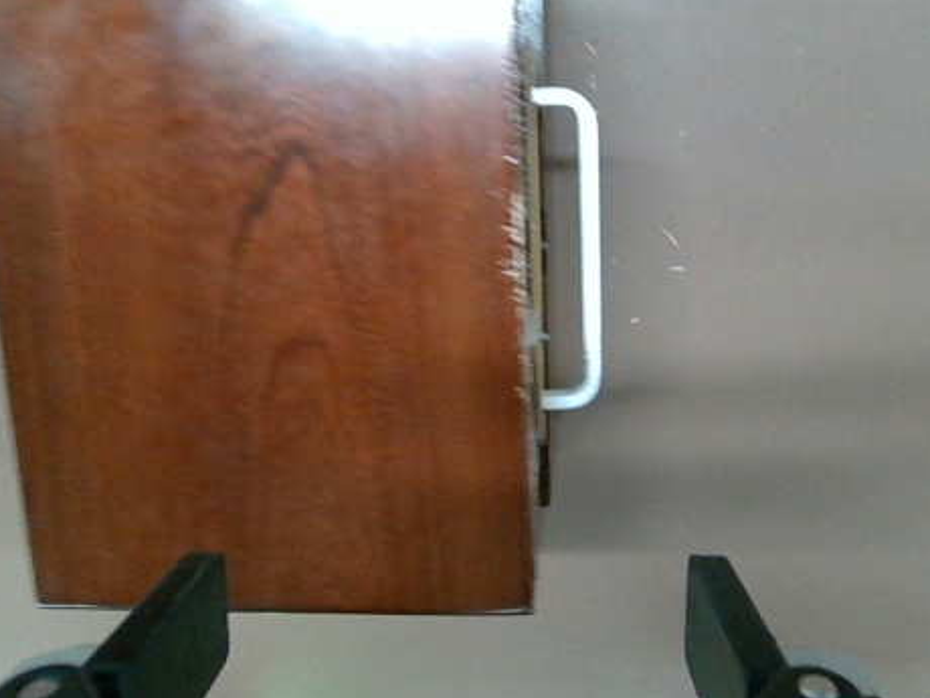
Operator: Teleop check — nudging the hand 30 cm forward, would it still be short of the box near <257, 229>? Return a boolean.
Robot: false
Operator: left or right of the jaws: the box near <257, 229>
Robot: left
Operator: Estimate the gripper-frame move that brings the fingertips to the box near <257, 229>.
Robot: left: 10.5 cm, up: 6.7 cm, forward: 20.1 cm
